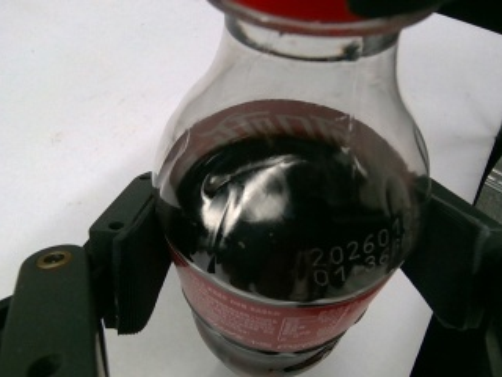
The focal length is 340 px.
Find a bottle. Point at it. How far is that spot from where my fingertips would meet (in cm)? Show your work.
Where the fingertips would meet: pixel (286, 194), depth: about 11.2 cm
Bottle: pixel (291, 176), depth: about 6.4 cm
Forward = object depth - fingertip depth = 6.4 - 11.2 = -4.8 cm
Right of the fingertips: about -0.3 cm
Down from the fingertips: about -0.4 cm
Straight-line distance = sqrt(forward^2 + right^2 + down^2) = sqrt((-4.8)^2 + (-0.3)^2 + (-0.4)^2) = 4.8 cm
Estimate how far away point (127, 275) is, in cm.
7.5
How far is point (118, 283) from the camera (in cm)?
7.5
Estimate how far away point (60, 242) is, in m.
0.209
